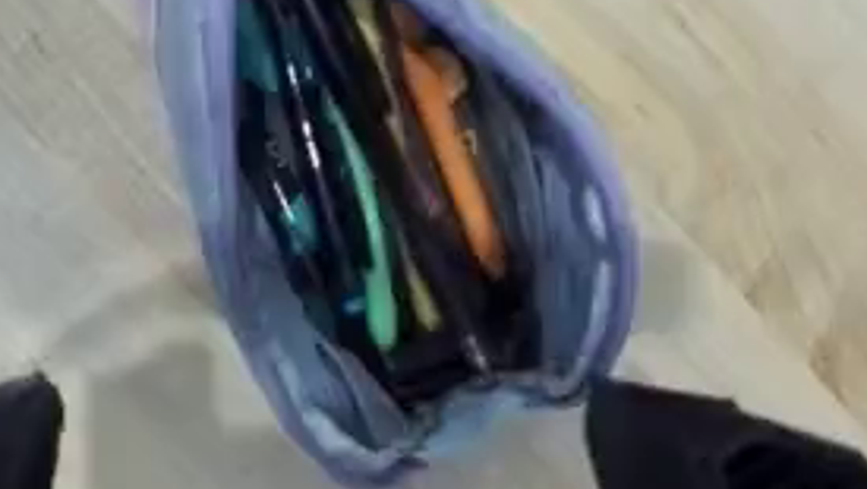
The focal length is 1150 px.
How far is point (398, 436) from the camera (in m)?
0.351
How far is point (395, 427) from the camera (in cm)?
35.6
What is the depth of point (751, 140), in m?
0.398
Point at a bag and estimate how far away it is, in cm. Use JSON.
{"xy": [379, 187], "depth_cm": 35.8}
